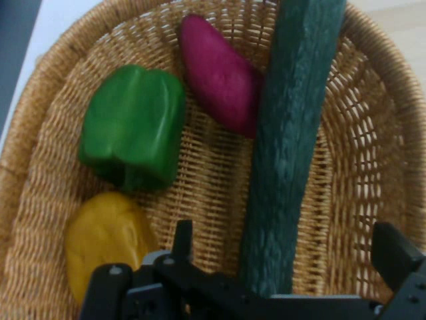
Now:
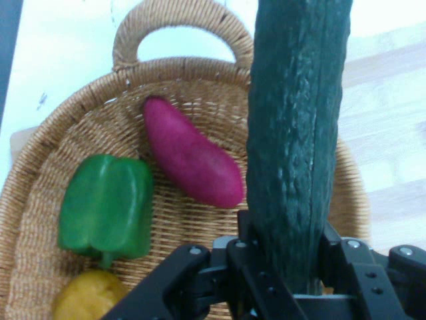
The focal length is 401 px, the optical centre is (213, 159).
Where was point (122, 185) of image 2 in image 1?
[153, 97]
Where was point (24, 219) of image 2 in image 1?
[44, 129]
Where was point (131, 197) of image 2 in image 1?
[162, 109]
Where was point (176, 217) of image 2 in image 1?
[205, 150]
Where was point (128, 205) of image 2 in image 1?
[159, 118]
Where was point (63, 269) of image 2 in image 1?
[79, 195]
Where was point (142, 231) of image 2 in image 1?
[170, 150]
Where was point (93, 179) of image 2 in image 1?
[122, 88]
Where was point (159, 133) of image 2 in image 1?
[196, 50]
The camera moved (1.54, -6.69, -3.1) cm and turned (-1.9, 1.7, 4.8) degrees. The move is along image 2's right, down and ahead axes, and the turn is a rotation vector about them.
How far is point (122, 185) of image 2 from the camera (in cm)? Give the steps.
Same point in image 1: (153, 97)
Lens distortion: small
With the camera's turn undone = (153, 97) rotated by (1.9, -1.7, -4.8) degrees = (135, 89)
Shift in y = 89 − 185 = -96 px
Pixels from centre = 89 − 159 = -70 px
Depth = (focal length × move down − pixels from centre × move ahead) / shift = (401 × (-6.69) − (-70) × (-3.1)) / (-96) = (-2682.69 − 217) / (-96) = -2899.69 / (-96) = 30.2 cm
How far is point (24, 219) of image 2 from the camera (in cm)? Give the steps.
Same point in image 1: (44, 129)
Lens distortion: small
With the camera's turn undone = (44, 129) rotated by (1.9, -1.7, -4.8) degrees = (27, 130)
Shift in y = 130 − 219 = -89 px
Pixels from centre = 130 − 159 = -29 px
Depth = (focal length × move down − pixels from centre × move ahead) / shift = (401 × (-6.69) − (-29) × (-3.1)) / (-89) = (-2682.69 − 89.9) / (-89) = -2772.59 / (-89) = 31.2 cm
